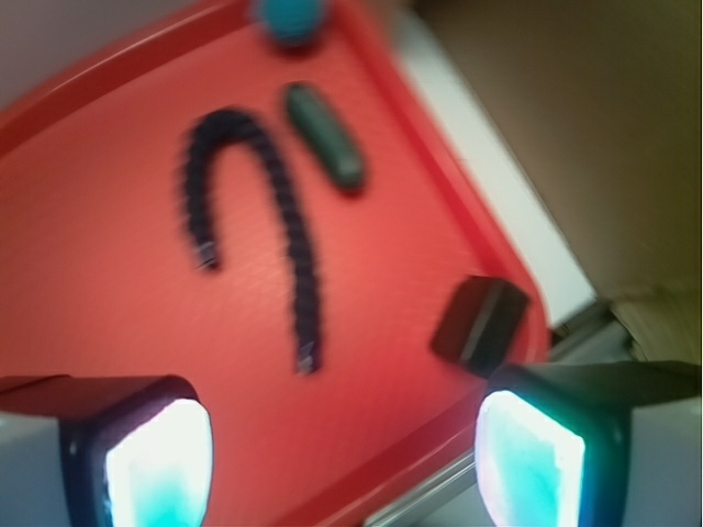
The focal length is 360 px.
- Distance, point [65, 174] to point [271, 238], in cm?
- 13.4 cm
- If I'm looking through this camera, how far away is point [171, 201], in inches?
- 8.4 in
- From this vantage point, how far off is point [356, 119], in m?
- 0.228 m
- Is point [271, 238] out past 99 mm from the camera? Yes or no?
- yes
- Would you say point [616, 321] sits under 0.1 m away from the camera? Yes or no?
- no
